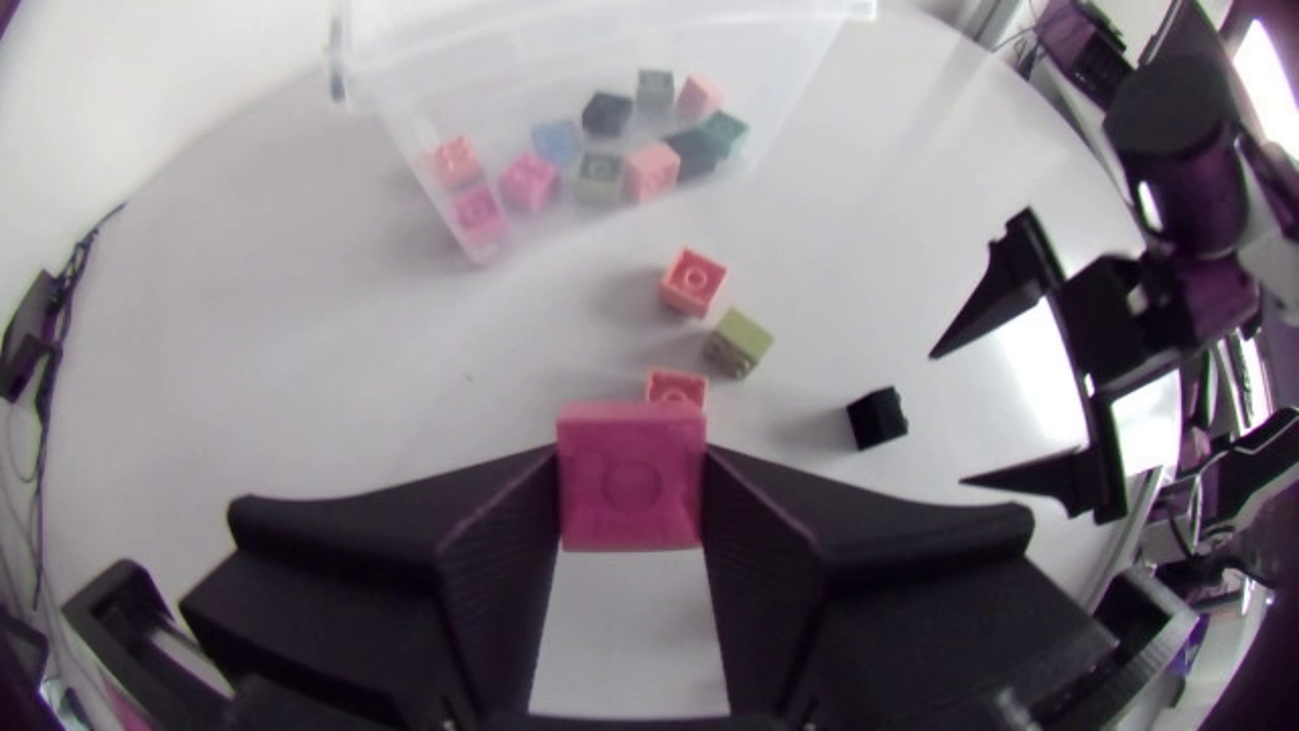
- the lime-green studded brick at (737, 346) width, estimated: 3.0 cm
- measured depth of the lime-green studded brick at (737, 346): 24.4 cm
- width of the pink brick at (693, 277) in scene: 3.3 cm
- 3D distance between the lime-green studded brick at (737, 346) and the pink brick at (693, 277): 5.6 cm
